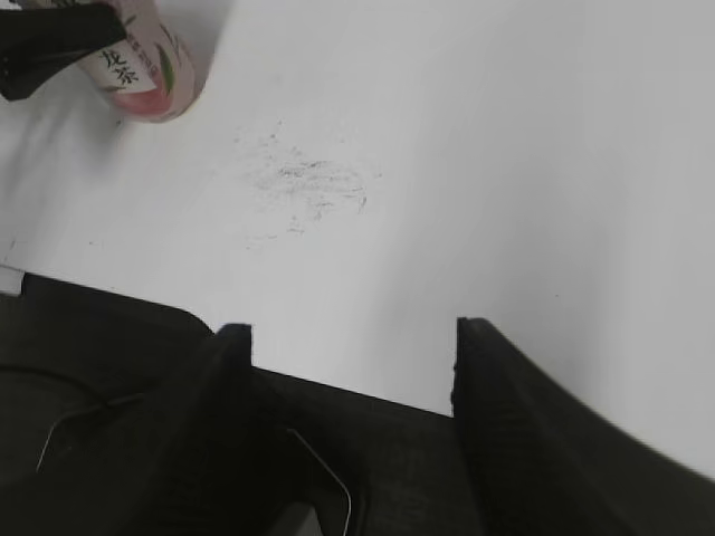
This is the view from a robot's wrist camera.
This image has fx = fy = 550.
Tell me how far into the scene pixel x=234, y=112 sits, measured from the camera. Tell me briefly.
392 mm.
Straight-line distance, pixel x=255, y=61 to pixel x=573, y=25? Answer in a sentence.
It's about 228 mm.
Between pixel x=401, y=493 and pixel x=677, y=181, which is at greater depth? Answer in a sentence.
My answer is pixel x=401, y=493.
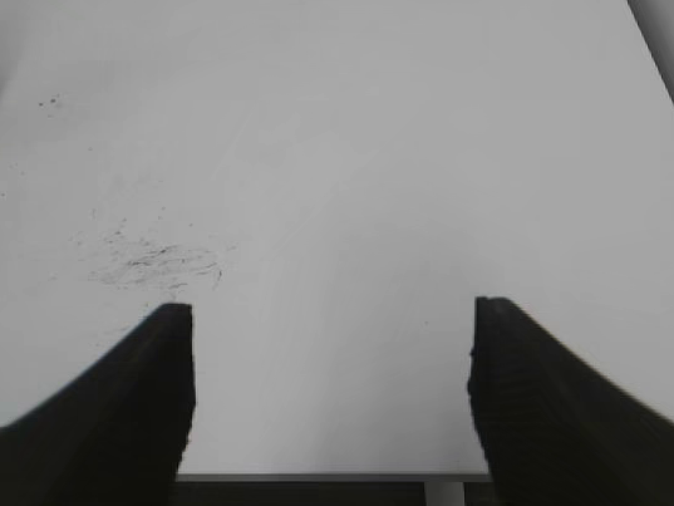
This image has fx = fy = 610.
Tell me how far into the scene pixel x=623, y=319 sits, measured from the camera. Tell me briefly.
383 mm.
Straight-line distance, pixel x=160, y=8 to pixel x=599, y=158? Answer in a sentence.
It's about 402 mm.
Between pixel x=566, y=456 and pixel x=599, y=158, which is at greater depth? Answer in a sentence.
My answer is pixel x=599, y=158.
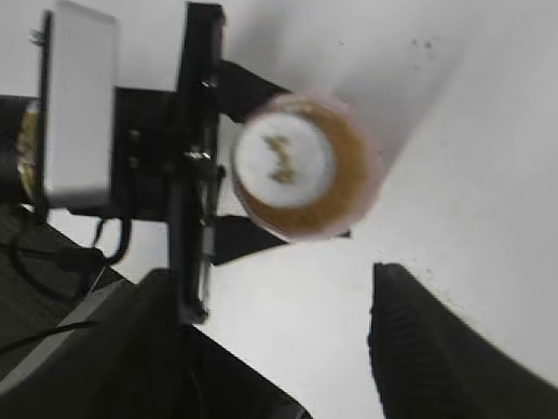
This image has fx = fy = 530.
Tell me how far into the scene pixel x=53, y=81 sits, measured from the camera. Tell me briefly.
189 mm.
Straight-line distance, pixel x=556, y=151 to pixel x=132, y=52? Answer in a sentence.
It's about 311 mm.
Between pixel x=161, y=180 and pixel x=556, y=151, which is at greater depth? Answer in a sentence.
My answer is pixel x=556, y=151.
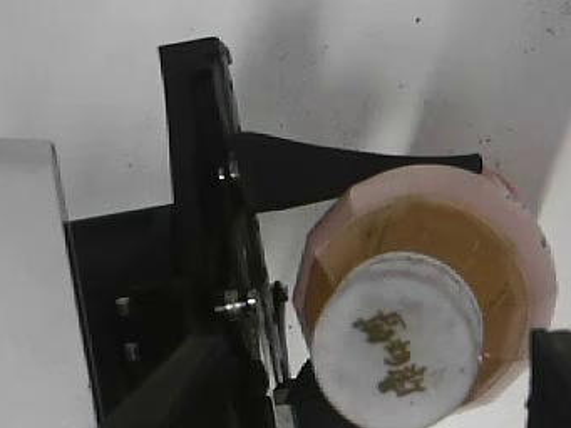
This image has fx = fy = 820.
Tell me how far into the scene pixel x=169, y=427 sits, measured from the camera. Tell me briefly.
94 mm.
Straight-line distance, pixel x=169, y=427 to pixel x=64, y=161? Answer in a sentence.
It's about 320 mm.
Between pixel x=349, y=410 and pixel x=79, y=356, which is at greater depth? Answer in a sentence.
My answer is pixel x=79, y=356.
